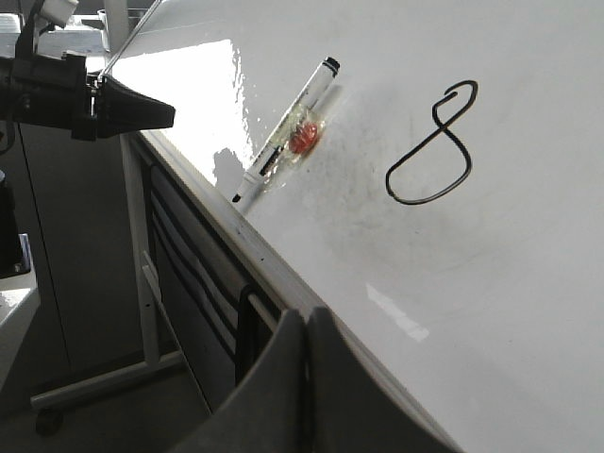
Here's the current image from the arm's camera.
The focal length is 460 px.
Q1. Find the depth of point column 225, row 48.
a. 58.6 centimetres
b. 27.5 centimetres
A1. a

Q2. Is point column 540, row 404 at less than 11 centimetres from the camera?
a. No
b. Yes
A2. a

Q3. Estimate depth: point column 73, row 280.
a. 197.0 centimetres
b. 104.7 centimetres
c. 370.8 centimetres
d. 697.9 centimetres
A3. b

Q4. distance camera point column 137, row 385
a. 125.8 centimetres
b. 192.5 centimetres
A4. a

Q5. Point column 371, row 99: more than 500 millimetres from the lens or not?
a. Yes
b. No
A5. b

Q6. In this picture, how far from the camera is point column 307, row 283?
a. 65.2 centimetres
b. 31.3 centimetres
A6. b

